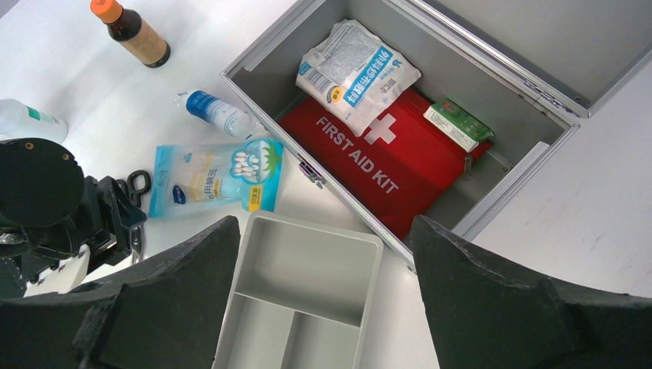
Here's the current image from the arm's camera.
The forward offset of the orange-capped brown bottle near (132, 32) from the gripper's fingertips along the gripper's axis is 32.0cm.
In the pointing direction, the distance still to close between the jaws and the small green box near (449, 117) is 16.9cm.
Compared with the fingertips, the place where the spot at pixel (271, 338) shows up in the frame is lower.
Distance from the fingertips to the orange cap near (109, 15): 40.0cm.
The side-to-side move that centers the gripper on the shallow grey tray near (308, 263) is 2.0cm to the left.
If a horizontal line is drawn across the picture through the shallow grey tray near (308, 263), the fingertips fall above it.
